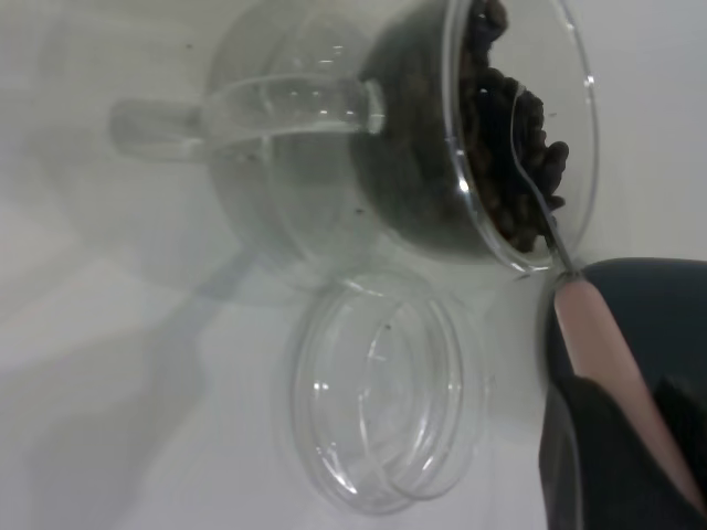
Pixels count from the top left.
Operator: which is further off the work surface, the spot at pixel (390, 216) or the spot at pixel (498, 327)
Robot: The spot at pixel (390, 216).
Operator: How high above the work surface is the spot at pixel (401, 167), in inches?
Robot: ~2.3 inches.
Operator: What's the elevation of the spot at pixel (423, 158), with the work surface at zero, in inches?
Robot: ~2.6 inches.
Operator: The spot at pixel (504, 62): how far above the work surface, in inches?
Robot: ~2.3 inches.
